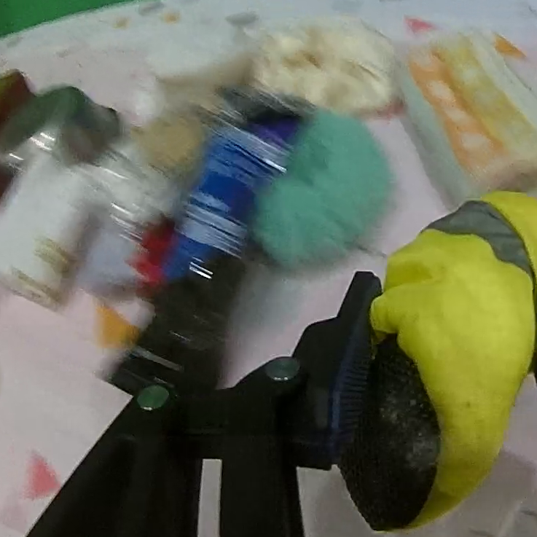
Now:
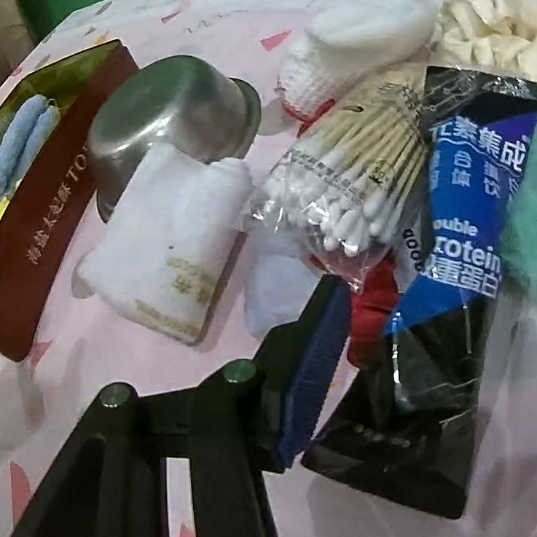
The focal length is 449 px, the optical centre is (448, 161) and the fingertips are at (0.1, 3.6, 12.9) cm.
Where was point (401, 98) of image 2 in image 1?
[199, 115]
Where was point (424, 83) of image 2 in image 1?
[218, 104]
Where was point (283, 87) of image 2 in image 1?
[132, 110]
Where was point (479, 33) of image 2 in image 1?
[283, 64]
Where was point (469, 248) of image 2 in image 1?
[219, 218]
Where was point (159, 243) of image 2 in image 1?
[31, 228]
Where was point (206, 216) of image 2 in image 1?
[64, 206]
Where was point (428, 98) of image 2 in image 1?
[215, 114]
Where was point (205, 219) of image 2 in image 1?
[64, 208]
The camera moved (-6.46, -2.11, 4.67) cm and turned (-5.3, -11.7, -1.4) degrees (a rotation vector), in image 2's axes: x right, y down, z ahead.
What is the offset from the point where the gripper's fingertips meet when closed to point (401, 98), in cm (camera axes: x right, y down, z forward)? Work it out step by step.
Same point in image 1: (199, 115)
Lens distortion: too large to triangulate
Depth by eye ≈ 17.5 cm
Right of the camera = (x − centre x) × depth ÷ focal length = (401 − 448) × 17.5 ÷ 449 = -1.8 cm
Down from the camera = (y − centre y) × depth ÷ focal length = (98 − 161) × 17.5 ÷ 449 = -2.5 cm
Offset = (right, down, depth) − fingertips = (-1.8, -2.5, 17.5) − (0.1, 3.6, 12.9) = (-1.9, -6.1, 4.6) cm
Between the fingers? no
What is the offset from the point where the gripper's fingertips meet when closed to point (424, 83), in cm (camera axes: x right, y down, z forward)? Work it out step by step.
Same point in image 1: (218, 104)
Lens distortion: too large to triangulate
Depth by eye ≈ 17.7 cm
Right of the camera = (x − centre x) × depth ÷ focal length = (424 − 448) × 17.7 ÷ 449 = -0.9 cm
Down from the camera = (y − centre y) × depth ÷ focal length = (83 − 161) × 17.7 ÷ 449 = -3.1 cm
Offset = (right, down, depth) − fingertips = (-0.9, -3.1, 17.7) − (0.1, 3.6, 12.9) = (-1.0, -6.7, 4.8) cm
Between the fingers? no
